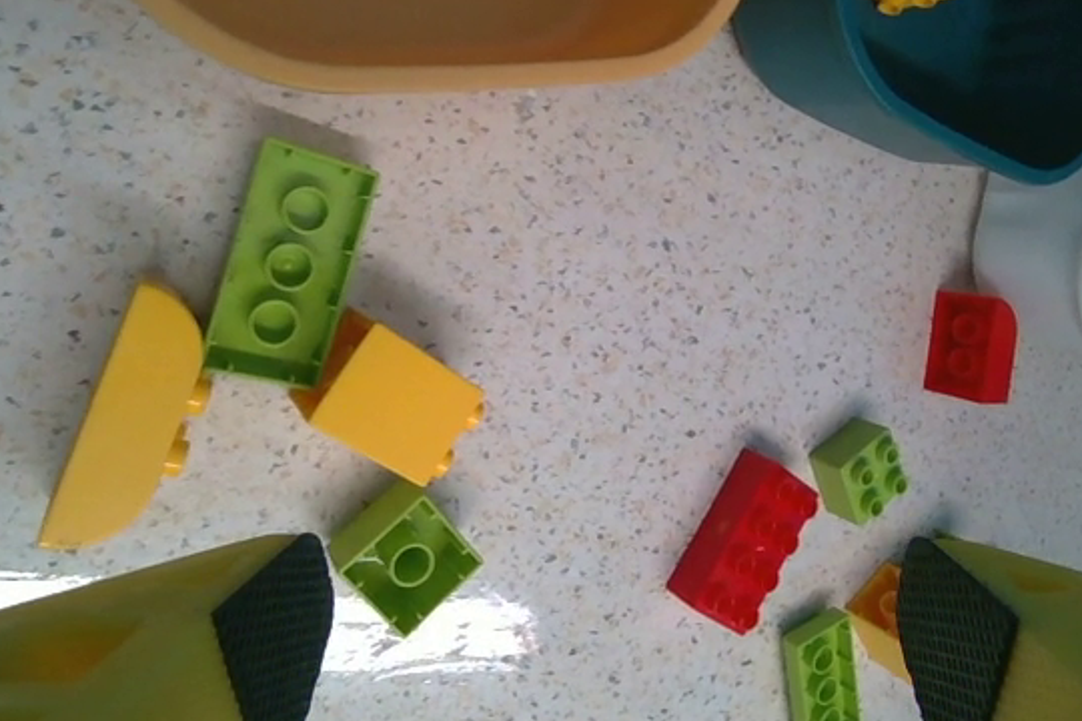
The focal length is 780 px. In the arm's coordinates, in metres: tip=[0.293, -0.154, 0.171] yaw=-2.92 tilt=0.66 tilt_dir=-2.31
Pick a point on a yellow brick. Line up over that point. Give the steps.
Yellow brick: at (387, 397)
Spot straight below the gripper: (349, 377)
Error right in the image ~ 0.009 m
Error up in the image ~ -0.006 m
Image right, in the arm's axes = (cos(yaw), sin(yaw)) = (cos(-2.92), sin(-2.92)) = (-0.976, -0.220)
Image up, in the arm's axes = (-sin(yaw), cos(yaw)) = (0.220, -0.976)
Move = error right * image right + error up * image up = 0.009 * (-0.976, -0.220) + (-0.006) * (0.220, -0.976) = (-0.010, 0.004) m
Goal = tip + move = (0.293, -0.154) + (-0.010, 0.004) = (0.283, -0.150) m
Length of the move = sqrt((-0.010)**2 + 0.004**2) = 0.011 m
Lined up already (within 0.02 m)? 0.011 < 0.02, so yes
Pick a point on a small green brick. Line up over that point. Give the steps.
Small green brick: at (858, 461)
Spot straight below the gripper: (349, 377)
Error right in the image ~ 0.206 m
Error up in the image ~ -0.063 m
Image right, in the arm's axes = (cos(yaw), sin(yaw)) = (cos(-2.92), sin(-2.92)) = (-0.976, -0.220)
Image up, in the arm's axes = (-sin(yaw), cos(yaw)) = (0.220, -0.976)
Move = error right * image right + error up * image up = 0.206 * (-0.976, -0.220) + (-0.063) * (0.220, -0.976) = (-0.215, 0.016) m
Goal = tip + move = (0.293, -0.154) + (-0.215, 0.016) = (0.078, -0.138) m
Length of the move = sqrt((-0.215)**2 + 0.016**2) = 0.216 m
Lined up already (within 0.02 m)? 0.216 >= 0.02, so no
